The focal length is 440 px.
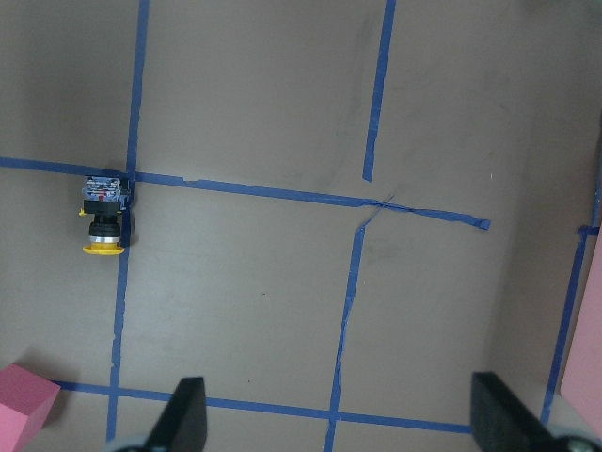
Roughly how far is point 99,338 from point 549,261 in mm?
485

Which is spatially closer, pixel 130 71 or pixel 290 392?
pixel 130 71

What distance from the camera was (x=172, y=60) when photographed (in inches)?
17.19

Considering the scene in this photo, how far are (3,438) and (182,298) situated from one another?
0.211 m

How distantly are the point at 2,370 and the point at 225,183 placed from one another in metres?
0.308

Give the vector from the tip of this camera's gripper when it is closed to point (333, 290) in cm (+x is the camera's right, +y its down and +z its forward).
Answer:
(2.1, 0.8, 30.1)

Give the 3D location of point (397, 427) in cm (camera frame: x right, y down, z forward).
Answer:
(10.4, 21.9, 47.8)

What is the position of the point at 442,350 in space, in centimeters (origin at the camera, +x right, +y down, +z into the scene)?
(15.1, 13.2, 46.9)

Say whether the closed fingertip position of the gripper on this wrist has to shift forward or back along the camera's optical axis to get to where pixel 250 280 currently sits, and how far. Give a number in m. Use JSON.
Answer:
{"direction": "forward", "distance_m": 0.299}

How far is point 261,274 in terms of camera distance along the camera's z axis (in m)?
0.459

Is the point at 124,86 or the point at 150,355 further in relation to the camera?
the point at 150,355

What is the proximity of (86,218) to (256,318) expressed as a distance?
0.205 meters

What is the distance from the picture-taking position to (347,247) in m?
0.457

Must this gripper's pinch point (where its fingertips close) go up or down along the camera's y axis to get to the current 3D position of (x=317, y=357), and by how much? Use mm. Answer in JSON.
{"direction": "down", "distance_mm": 81}

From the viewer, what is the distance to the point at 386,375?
0.472m

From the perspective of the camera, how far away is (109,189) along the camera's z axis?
42.4 centimetres

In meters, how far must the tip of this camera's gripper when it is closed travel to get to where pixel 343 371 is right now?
0.327

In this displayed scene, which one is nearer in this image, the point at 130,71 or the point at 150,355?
the point at 130,71

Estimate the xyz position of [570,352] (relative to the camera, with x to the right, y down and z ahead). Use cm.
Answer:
(29.0, 13.5, 47.1)

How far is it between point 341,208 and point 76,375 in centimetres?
33.6

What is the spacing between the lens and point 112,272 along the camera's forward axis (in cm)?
45.8

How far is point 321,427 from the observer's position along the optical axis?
0.477 metres

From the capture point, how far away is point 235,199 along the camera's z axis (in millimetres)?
451

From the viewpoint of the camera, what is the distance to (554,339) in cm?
47.0

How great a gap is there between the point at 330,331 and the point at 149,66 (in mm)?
330
